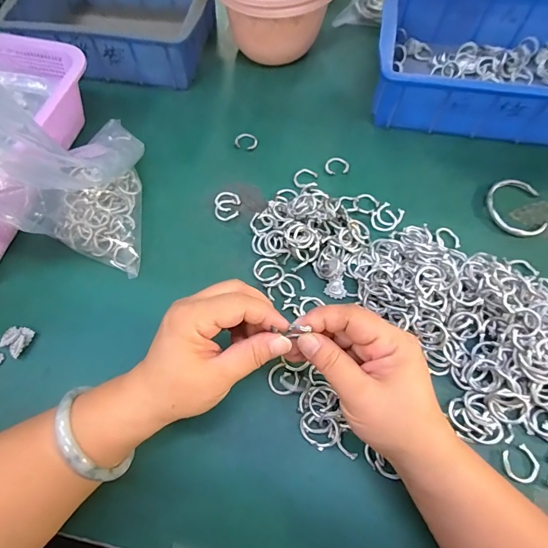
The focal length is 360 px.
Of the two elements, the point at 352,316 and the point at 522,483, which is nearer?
the point at 352,316

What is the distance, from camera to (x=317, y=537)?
0.880 feet

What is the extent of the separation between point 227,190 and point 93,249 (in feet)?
0.502

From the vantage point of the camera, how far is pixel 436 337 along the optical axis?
1.063ft

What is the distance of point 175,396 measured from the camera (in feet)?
0.732

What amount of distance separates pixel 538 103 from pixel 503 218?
118 millimetres

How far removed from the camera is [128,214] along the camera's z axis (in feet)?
1.224

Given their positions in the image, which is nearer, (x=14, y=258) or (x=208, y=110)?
(x=14, y=258)

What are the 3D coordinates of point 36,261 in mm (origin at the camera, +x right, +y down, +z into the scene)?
(-242, -13, 353)

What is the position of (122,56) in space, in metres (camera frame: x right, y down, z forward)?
(-0.185, -0.265, 0.433)

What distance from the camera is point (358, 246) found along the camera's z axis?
0.365 meters

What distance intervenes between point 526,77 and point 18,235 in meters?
0.612

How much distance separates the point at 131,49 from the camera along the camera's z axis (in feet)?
1.387

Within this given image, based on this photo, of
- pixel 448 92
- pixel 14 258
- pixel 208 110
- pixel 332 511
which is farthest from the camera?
pixel 208 110

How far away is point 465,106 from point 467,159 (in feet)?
0.178

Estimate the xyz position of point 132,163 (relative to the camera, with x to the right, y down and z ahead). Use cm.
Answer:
(-15.6, -12.2, 39.0)

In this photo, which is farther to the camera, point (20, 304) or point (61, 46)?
point (61, 46)

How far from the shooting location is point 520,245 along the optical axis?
1.239ft

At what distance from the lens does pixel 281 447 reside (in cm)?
29.2

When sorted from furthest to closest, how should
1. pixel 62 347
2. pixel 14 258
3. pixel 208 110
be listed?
pixel 208 110 > pixel 14 258 > pixel 62 347

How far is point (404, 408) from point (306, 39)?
445 millimetres

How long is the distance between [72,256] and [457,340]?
372 millimetres

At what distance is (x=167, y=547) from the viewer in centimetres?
25.8
